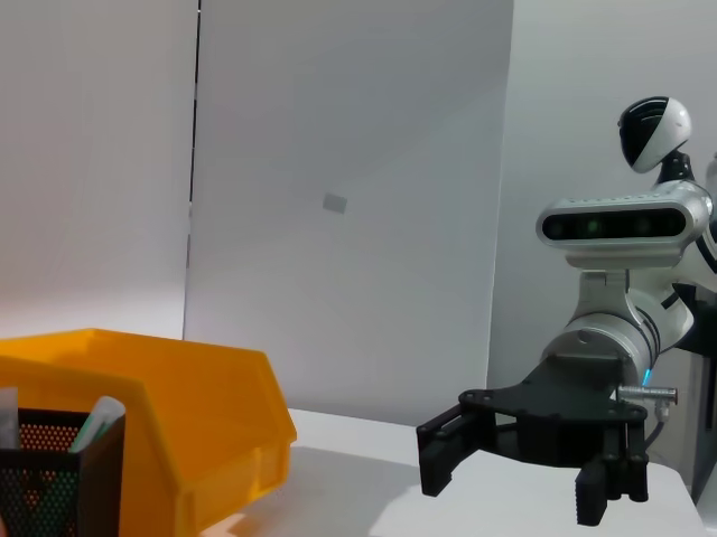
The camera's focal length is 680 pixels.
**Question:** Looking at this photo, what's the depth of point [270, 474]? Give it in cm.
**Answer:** About 49.8 cm.

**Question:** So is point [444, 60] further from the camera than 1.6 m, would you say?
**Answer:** Nope.

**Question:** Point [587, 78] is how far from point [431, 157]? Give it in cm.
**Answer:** About 202.1 cm.

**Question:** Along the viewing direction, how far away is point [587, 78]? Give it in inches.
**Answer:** About 101.7 in.

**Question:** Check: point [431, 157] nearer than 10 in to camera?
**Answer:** Nope.

